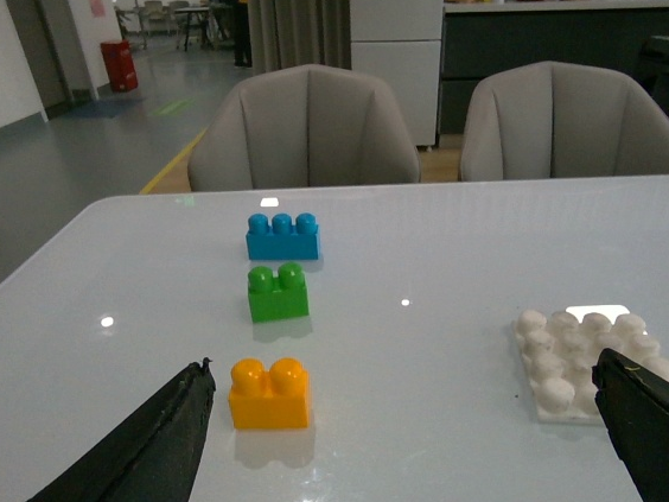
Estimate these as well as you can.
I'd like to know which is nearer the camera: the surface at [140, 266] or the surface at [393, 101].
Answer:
That's the surface at [140, 266].
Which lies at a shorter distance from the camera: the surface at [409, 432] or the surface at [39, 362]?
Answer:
the surface at [409, 432]
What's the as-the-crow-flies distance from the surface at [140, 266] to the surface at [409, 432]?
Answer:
Close to 448 millimetres.
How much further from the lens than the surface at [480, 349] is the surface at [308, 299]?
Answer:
About 93 millimetres further away.
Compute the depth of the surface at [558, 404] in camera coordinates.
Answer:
Looks like 388 millimetres.
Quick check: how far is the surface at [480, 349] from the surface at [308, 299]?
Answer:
About 205 millimetres.
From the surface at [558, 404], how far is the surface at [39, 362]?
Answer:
It's about 510 millimetres.
